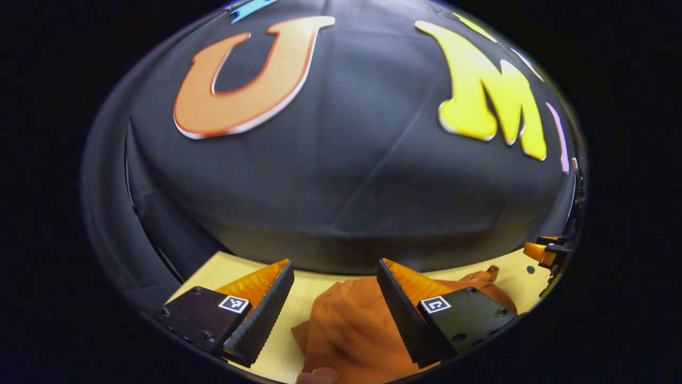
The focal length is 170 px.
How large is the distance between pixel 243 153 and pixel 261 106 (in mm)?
71

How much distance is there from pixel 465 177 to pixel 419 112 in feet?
0.361

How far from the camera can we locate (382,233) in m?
0.216

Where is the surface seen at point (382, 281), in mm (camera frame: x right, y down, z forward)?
(34, 80, 119)

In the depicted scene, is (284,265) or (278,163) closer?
(284,265)

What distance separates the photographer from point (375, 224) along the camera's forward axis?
8.32 inches

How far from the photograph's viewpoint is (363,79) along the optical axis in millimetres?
158

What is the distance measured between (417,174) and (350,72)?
0.163 m

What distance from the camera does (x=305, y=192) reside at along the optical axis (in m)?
0.201

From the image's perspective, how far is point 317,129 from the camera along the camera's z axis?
0.176 meters

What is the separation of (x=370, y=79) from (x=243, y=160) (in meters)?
0.194

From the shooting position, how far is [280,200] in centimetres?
20.6

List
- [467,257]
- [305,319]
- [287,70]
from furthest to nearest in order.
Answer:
[467,257] > [305,319] > [287,70]

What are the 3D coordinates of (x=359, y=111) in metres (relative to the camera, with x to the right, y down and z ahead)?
(0.022, -0.105, 0.168)

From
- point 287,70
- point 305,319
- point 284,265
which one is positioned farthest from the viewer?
point 305,319

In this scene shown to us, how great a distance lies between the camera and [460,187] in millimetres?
183

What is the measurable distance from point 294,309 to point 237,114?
0.352 meters

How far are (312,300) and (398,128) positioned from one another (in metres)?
0.334

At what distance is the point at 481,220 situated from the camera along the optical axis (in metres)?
0.198

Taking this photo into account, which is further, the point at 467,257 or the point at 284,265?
the point at 467,257

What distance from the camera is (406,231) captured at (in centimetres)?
21.2

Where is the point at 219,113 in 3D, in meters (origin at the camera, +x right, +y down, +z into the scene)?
(-0.169, -0.128, 0.167)

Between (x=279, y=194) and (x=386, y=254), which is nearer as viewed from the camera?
(x=279, y=194)
